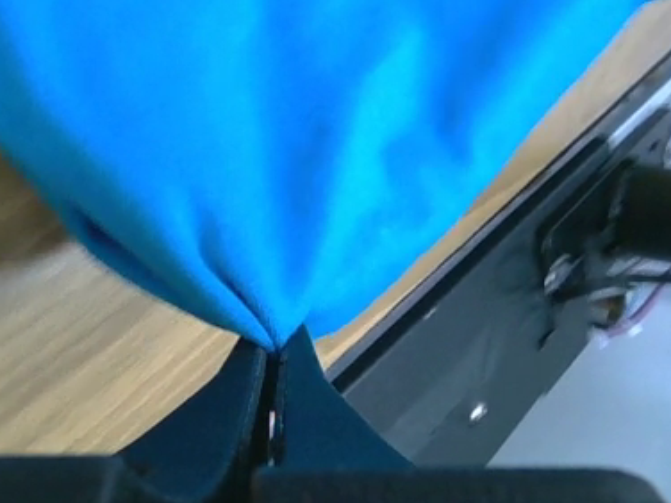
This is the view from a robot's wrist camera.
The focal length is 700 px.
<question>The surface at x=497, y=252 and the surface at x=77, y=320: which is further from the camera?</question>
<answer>the surface at x=497, y=252</answer>
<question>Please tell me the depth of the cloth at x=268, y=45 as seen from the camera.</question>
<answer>18.0 cm</answer>
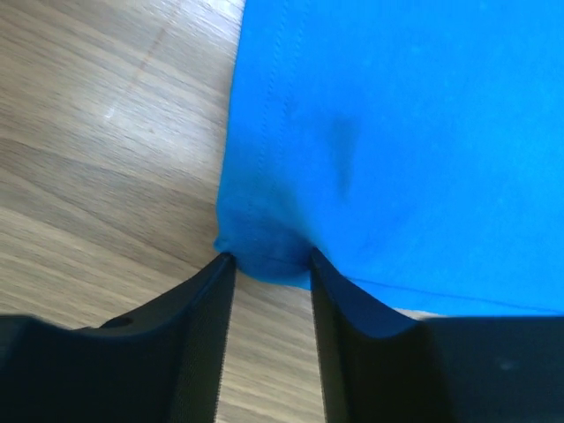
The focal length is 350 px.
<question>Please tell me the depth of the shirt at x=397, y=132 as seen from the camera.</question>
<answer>13.4 cm</answer>
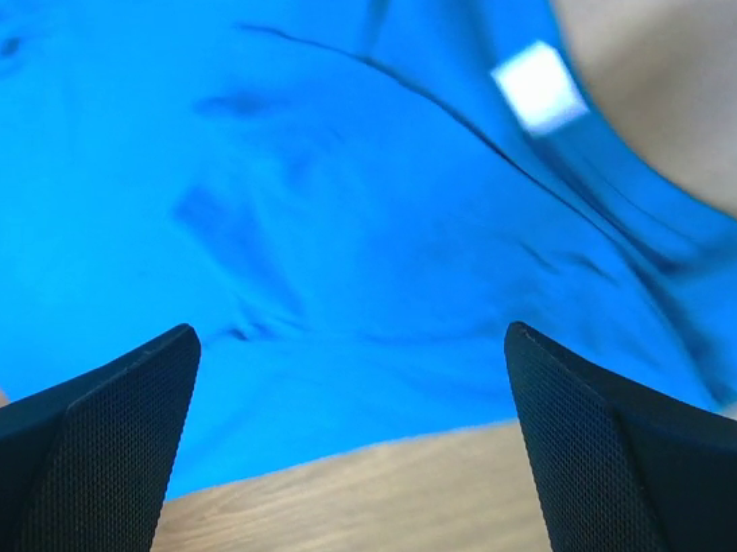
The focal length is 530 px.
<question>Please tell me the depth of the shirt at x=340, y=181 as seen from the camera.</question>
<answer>24.4 cm</answer>
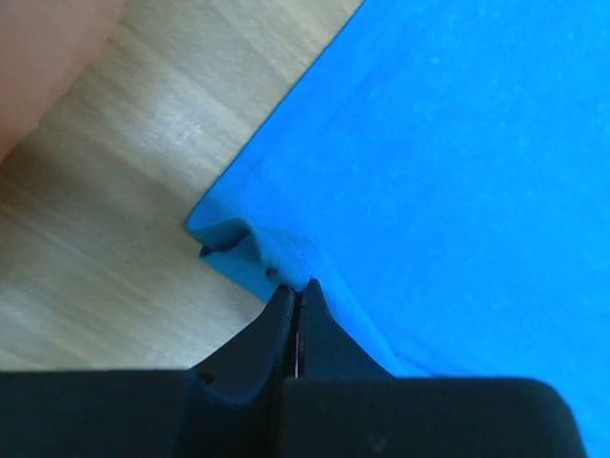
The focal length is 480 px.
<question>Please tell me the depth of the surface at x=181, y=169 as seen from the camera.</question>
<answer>19.8 cm</answer>
